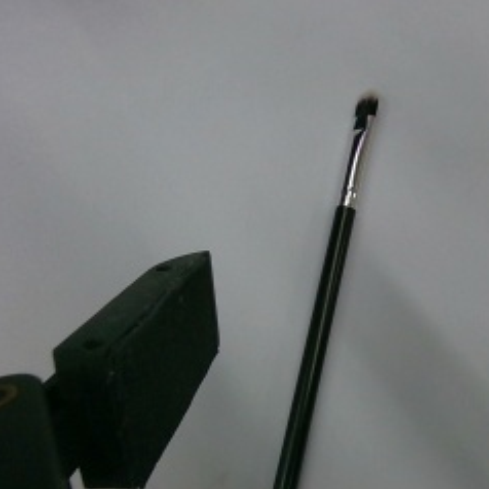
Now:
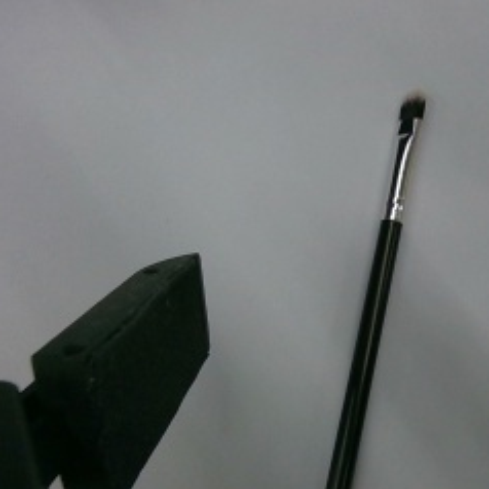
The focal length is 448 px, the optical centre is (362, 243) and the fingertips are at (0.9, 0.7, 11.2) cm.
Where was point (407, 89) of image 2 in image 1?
[362, 89]
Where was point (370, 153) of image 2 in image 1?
[327, 148]
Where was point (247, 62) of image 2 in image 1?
[214, 62]
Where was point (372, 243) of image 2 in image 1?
[327, 228]
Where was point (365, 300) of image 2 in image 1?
[319, 281]
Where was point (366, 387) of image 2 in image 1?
[317, 373]
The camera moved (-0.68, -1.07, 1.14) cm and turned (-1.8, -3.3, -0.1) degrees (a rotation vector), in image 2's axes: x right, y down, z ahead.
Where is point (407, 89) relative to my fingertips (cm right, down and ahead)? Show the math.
Match in image 1: (362, 89)
Lens distortion: small
With the camera's turn undone = (362, 89) rotated by (1.8, 3.3, 0.1) degrees = (388, 73)
Shift in x = 388 − 407 = -19 px
Pixels from centre = 388 − 362 = 26 px
Depth = (focal length × move right − pixels from centre × move ahead) ÷ shift = (448 × (-0.68) − 26 × 1.14) ÷ (-19) = (-304.64 − 29.64) ÷ (-19) = -334.28 ÷ (-19) = 17.6 cm
Right of the camera = (x − centre x) × depth ÷ focal length = (407 − 362) × 17.6 ÷ 448 = 1.8 cm
Down from the camera = (y − centre y) × depth ÷ focal length = (89 − 243) × 17.6 ÷ 448 = -6.0 cm
Offset = (right, down, depth) − fingertips = (1.8, -6.0, 17.6) − (0.9, 0.7, 11.2) = (0.9, -6.7, 6.4) cm
Between the fingers? no
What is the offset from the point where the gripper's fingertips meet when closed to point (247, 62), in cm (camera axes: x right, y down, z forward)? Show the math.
Match in image 1: (214, 62)
Lens distortion: small, but the parallax is too slight for a reliable depth
Depth ≈ 16.9 cm
Right of the camera = (x − centre x) × depth ÷ focal length = (247 − 362) × 16.9 ÷ 448 = -4.3 cm
Down from the camera = (y − centre y) × depth ÷ focal length = (62 − 243) × 16.9 ÷ 448 = -6.8 cm
Offset = (right, down, depth) − fingertips = (-4.3, -6.8, 16.9) − (0.9, 0.7, 11.2) = (-5.2, -7.5, 5.7) cm
Between the fingers? no
